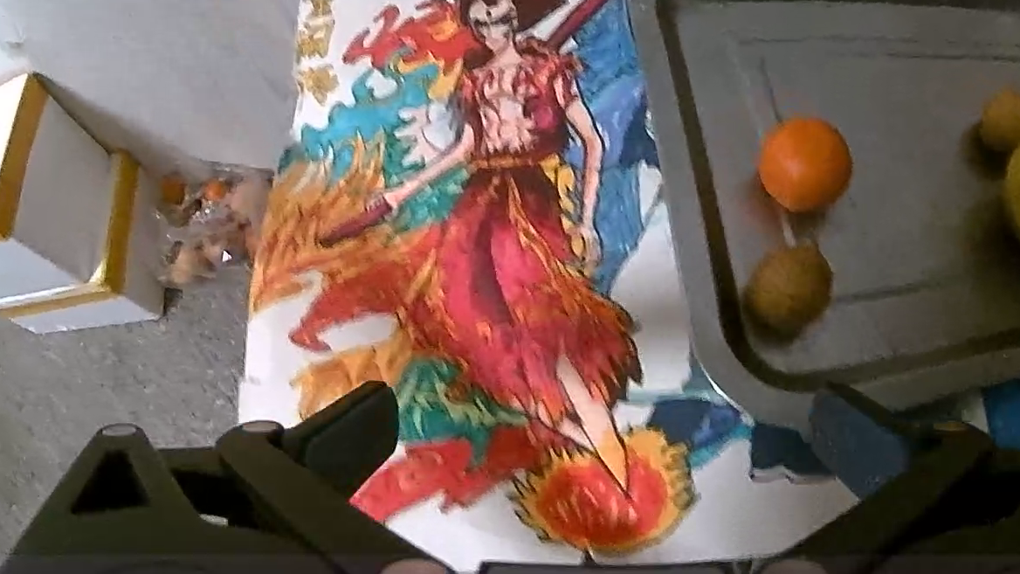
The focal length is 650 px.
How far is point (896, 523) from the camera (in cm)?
6.8
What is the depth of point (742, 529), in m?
0.186
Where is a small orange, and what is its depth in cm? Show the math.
Pixel: (804, 159)
Opposite edges: (774, 128), (835, 199)
Apparent size = √((835 − 774)² + (199 − 128)²) = 94 px
True size ≈ 3.3 cm
Depth = focal length × true size / apparent size = 650 × 3.3 / 94 = 22.8 cm
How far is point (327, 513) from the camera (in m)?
0.070
